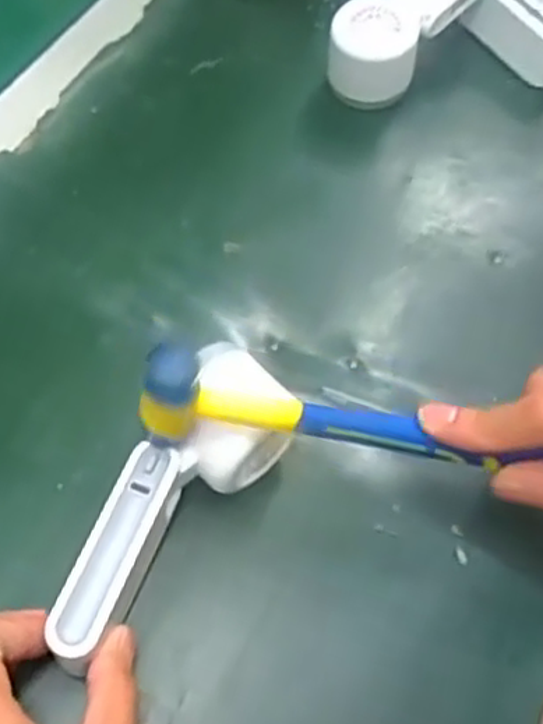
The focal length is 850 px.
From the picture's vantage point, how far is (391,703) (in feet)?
1.246

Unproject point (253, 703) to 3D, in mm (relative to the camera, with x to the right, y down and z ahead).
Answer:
(-9, 149, 371)

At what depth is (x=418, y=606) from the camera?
408 millimetres

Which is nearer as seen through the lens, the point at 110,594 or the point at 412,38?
the point at 110,594

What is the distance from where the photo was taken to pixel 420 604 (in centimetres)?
40.7

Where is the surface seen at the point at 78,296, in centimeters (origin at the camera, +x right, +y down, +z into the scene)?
(-11.1, -3.8, 47.4)

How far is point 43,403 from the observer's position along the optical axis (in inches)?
17.21

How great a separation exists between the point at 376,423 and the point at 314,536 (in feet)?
0.267

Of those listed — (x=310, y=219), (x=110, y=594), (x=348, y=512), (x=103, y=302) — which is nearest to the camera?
(x=110, y=594)

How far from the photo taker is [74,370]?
17.70 inches

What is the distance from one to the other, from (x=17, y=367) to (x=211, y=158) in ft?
0.676

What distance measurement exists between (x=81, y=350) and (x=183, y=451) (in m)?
0.101

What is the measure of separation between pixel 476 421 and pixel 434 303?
172 mm

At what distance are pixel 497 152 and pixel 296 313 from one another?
0.669 feet

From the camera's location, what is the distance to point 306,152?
1.886ft

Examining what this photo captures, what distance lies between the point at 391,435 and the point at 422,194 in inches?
9.51

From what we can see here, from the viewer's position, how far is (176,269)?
19.72 inches

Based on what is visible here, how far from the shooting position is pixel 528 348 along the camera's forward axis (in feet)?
1.619

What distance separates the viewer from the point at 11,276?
0.472 m

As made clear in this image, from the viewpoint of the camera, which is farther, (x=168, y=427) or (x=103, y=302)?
(x=103, y=302)

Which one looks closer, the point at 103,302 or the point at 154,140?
the point at 103,302

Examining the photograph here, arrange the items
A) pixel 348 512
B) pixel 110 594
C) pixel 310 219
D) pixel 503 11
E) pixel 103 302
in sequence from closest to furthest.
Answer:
pixel 110 594 → pixel 348 512 → pixel 103 302 → pixel 310 219 → pixel 503 11

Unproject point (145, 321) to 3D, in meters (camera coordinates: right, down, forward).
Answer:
(-0.072, -0.023, 0.473)
